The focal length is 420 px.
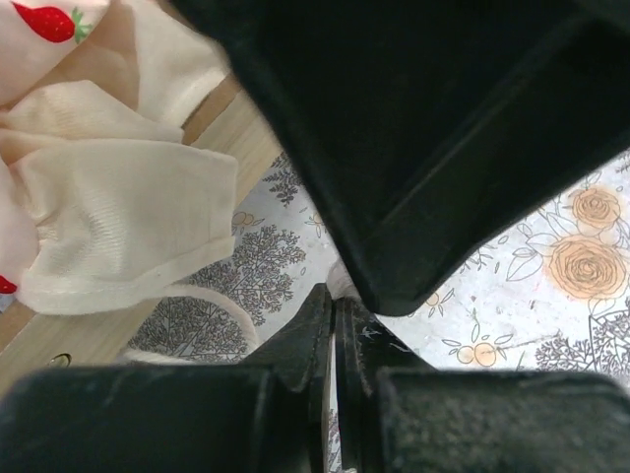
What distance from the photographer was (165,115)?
0.18 metres

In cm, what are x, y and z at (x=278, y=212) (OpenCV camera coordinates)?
(-2.5, -1.7, 30.0)

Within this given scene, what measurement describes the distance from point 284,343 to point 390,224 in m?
0.03

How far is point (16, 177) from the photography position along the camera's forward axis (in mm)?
146

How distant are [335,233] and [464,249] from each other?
2.9 centimetres

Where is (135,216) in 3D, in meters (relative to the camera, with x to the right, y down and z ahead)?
(-0.062, -0.007, 0.151)

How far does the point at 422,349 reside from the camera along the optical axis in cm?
22.8

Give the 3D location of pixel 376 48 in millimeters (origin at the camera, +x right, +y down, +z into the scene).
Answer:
(9, -27, 60)

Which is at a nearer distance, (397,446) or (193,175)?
(397,446)

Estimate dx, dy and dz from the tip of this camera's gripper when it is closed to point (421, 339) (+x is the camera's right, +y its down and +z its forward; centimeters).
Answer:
(5.0, 3.7, 8.2)

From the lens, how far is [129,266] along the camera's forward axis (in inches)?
6.01

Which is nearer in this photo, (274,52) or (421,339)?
(274,52)

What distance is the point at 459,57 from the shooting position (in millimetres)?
62

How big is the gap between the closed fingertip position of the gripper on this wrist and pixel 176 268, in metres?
0.07

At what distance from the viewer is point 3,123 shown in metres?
0.16

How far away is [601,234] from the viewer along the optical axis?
23.3 cm

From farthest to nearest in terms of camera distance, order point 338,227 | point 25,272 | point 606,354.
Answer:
point 606,354, point 25,272, point 338,227

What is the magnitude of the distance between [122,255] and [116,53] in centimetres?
8.3

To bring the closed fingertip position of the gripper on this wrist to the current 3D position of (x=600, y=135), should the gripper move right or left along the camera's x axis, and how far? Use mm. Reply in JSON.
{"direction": "right", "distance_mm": 35}

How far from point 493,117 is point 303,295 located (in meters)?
0.21

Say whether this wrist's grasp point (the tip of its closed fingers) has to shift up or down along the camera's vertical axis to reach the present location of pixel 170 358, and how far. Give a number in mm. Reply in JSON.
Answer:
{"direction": "down", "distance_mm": 53}

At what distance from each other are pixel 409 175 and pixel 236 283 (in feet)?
0.72

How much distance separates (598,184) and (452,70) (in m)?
0.24

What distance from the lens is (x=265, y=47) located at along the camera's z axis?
58 mm

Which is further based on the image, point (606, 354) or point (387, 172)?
point (606, 354)

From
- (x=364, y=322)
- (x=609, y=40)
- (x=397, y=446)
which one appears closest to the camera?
(x=397, y=446)

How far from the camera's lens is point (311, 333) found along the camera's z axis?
0.10 metres
